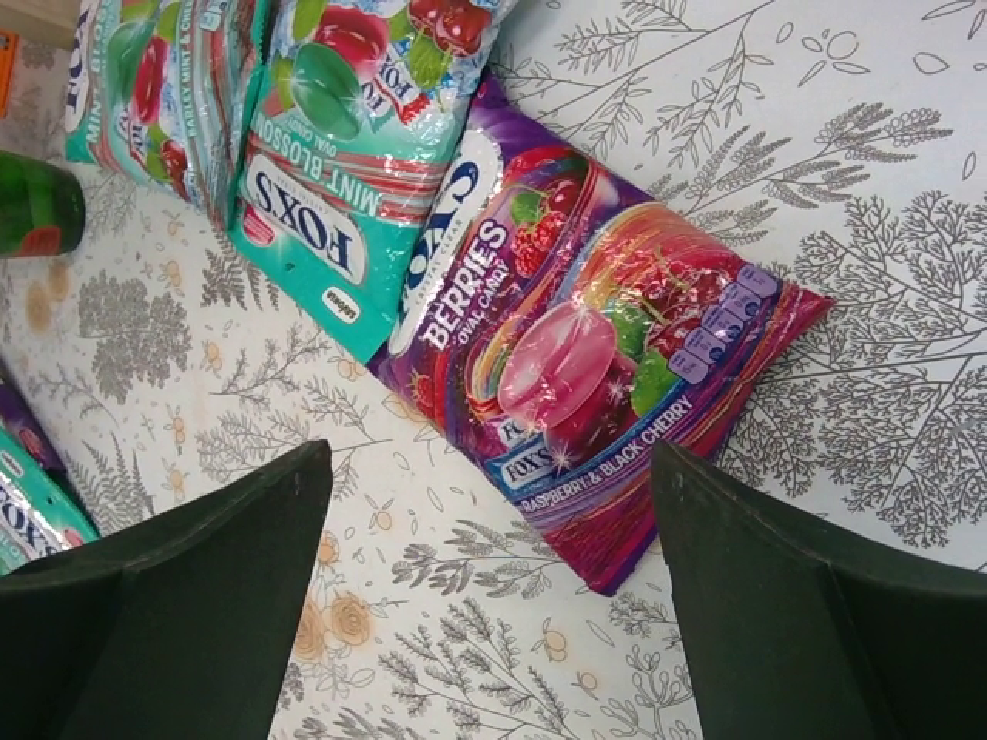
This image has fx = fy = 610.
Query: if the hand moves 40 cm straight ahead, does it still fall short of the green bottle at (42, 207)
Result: no
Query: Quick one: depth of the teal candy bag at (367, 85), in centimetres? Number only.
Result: 23.4
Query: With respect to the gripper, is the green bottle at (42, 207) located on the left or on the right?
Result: left
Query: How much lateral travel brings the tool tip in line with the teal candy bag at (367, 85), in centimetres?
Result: left: 4.8
